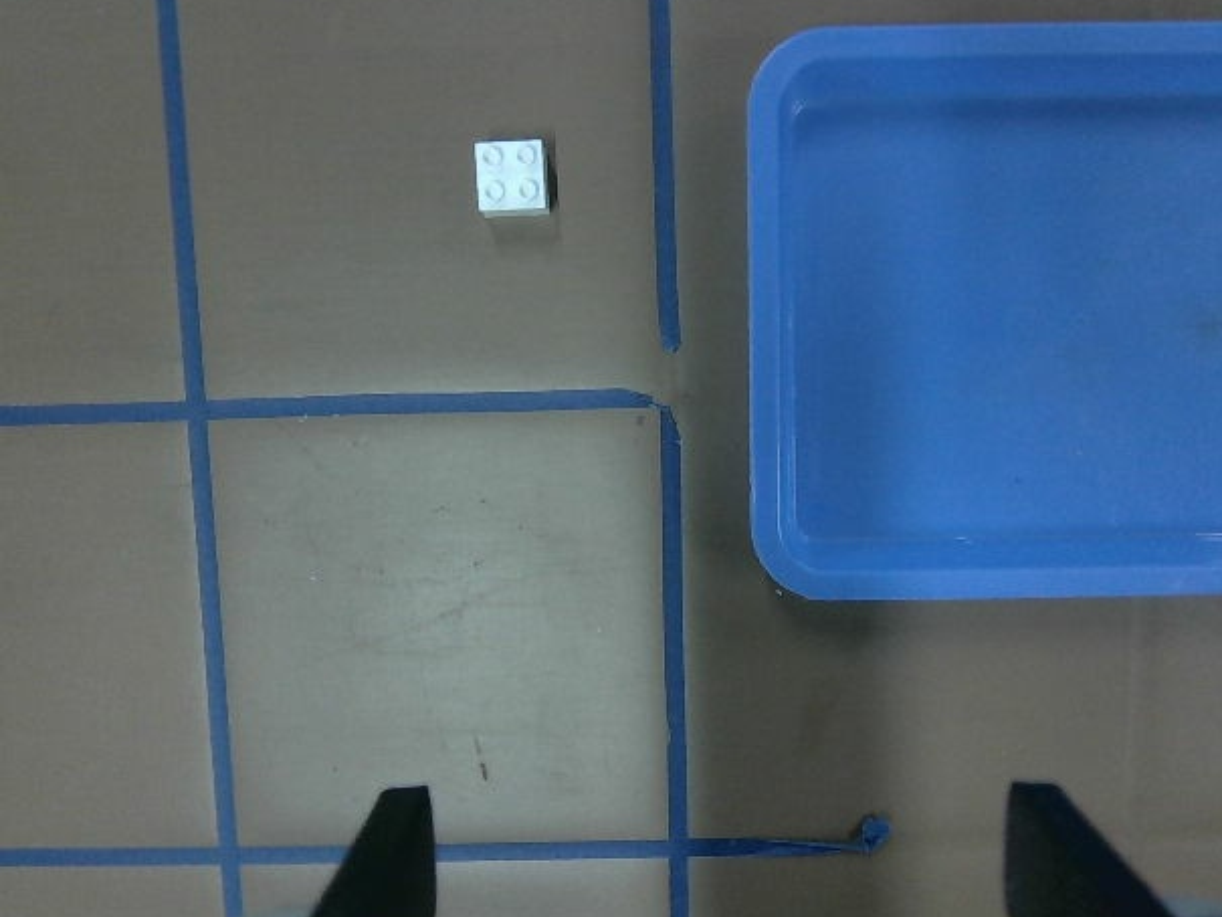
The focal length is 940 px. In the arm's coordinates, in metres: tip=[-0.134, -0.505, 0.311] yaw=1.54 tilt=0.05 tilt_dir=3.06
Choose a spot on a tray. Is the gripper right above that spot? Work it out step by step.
Tray: at (1021, 227)
Where the gripper would land: (679, 528)
Offset right in the picture ≈ 0.172 m
Offset up in the picture ≈ 0.148 m
Picture right, in the arm's axes = (cos(yaw), sin(yaw)) = (cos(1.54), sin(1.54)) = (0.031, 1.000)
Picture up, in the arm's axes = (-sin(yaw), cos(yaw)) = (-1.000, 0.031)
Move = offset right × picture right + offset up × picture up = 0.172 × (0.031, 1.000) + 0.148 × (-1.000, 0.031) = (-0.143, 0.177) m
Target = tip + move = (-0.134, -0.505) + (-0.143, 0.177) = (-0.277, -0.328) m
Length of the move = √((-0.143)² + 0.177²) = 0.228 m
Lined up (within 0.02 m)? 0.228 ≥ 0.02, so no
